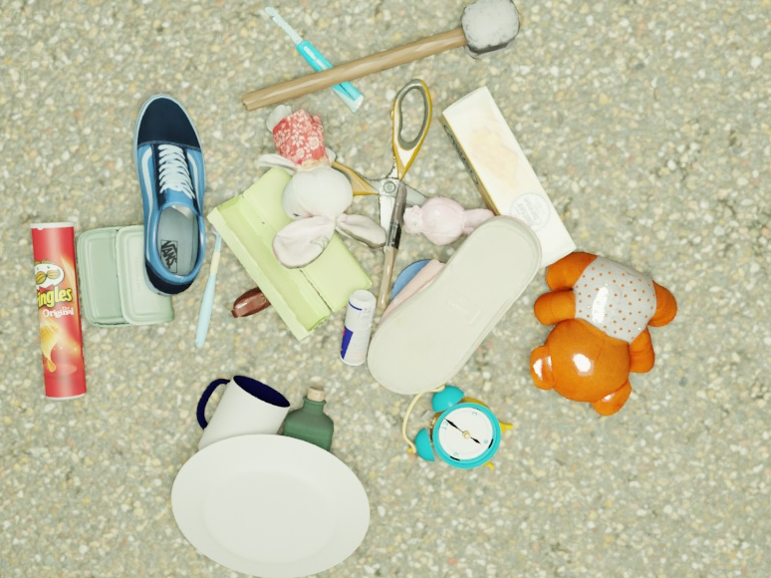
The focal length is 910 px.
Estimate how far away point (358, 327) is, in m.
1.079
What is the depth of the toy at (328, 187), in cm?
104.3
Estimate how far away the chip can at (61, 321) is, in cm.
112.2
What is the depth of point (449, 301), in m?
1.029
